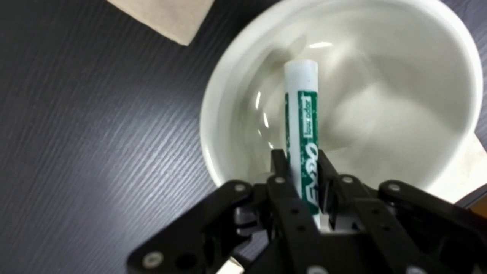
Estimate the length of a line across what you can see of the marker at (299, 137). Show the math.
Actual size ≈ 1.7 cm
Edges: (286, 137), (317, 137)
Apparent size = 317 - 286 = 31 px
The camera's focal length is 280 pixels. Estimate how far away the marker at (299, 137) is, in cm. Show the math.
Distance from the camera = focal length * actual size / apparent size = 280 * 1.7 / 31 = 15.4 cm
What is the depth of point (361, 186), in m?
0.123
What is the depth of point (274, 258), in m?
0.085
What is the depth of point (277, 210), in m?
0.098
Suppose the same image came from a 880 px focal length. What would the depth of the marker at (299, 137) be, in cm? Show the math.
Distance from the camera = focal length * actual size / apparent size = 880 * 1.7 / 31 = 48.3 cm
